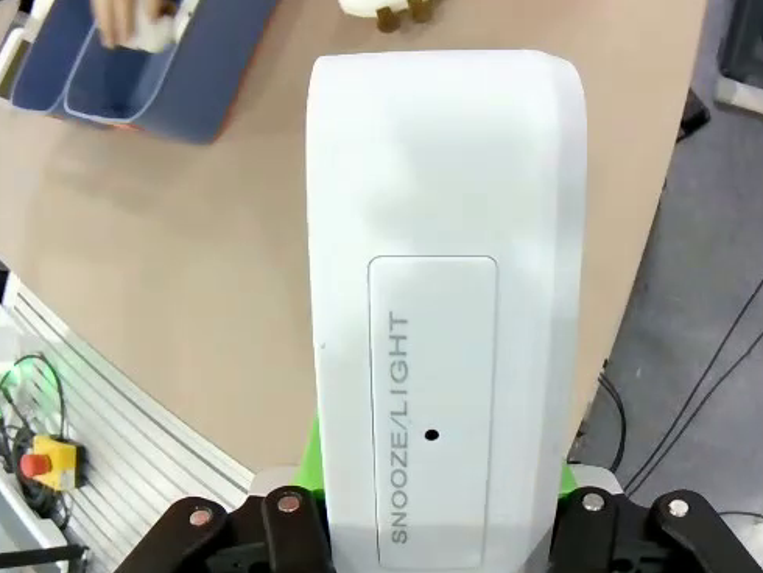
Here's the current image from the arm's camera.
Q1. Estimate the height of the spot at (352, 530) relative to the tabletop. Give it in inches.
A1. 10.7

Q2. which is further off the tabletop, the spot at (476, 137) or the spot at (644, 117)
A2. spot at (476, 137)

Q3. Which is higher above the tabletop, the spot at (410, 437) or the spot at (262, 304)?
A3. spot at (410, 437)

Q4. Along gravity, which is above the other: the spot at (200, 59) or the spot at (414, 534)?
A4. spot at (414, 534)

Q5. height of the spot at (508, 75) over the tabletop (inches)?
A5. 11.3

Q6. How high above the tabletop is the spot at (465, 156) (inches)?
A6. 11.3

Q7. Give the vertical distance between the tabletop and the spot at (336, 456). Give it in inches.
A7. 11.0

